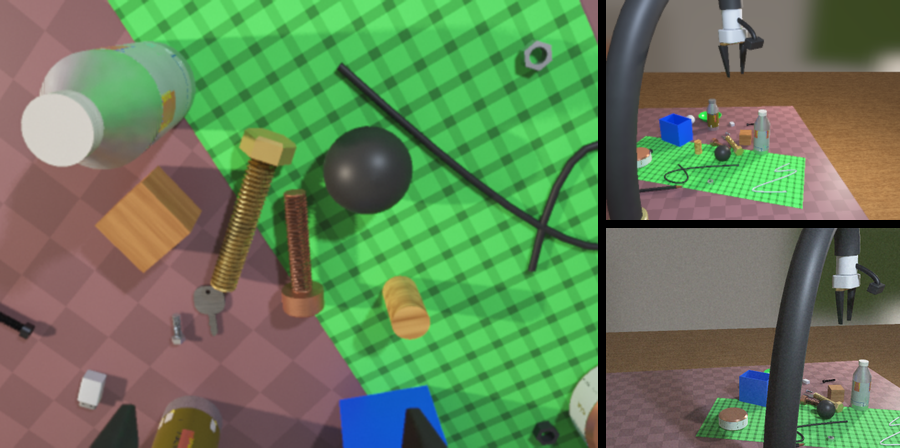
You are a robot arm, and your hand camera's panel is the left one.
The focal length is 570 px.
Measured from the camera, the block at (150, 219) is 14.4 in away.
From the viewpoint of this photo, the bottle at (108, 105) is 9.8 in away.
Seen from the camera, of point (508, 412) and point (279, 128) the further one is point (508, 412).
